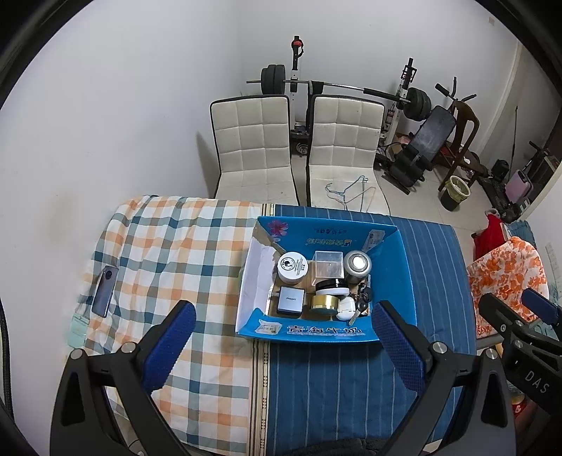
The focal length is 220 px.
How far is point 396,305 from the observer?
39.6cm

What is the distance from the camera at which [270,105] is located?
91.6 cm

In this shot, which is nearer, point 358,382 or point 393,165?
point 358,382

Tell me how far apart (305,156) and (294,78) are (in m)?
0.758

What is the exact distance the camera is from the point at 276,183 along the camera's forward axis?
43.84 inches

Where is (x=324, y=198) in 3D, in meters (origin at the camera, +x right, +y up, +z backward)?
(0.208, 0.204, -1.042)

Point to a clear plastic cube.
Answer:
(328, 264)

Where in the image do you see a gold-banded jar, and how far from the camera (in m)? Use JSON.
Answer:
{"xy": [324, 304], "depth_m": 0.417}

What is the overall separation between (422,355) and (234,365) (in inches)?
17.30

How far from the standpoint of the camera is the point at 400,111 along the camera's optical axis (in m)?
1.548

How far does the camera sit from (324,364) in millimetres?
404

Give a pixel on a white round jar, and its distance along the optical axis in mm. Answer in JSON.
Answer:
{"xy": [293, 268], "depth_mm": 480}

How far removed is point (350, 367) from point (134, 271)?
604 millimetres

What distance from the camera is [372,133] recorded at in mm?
1010

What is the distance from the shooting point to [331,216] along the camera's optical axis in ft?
1.988

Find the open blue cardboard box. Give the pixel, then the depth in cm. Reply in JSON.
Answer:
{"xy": [404, 266], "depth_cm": 40.9}

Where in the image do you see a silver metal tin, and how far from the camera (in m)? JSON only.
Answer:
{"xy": [357, 265], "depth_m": 0.463}

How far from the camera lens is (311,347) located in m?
0.425

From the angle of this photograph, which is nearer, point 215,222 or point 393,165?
point 215,222

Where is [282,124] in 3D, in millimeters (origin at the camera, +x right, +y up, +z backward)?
(1, 586, -990)

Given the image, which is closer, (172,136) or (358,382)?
(358,382)

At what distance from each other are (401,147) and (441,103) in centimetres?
90.1

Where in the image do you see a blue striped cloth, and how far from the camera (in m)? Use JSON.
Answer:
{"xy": [432, 266], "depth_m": 0.520}
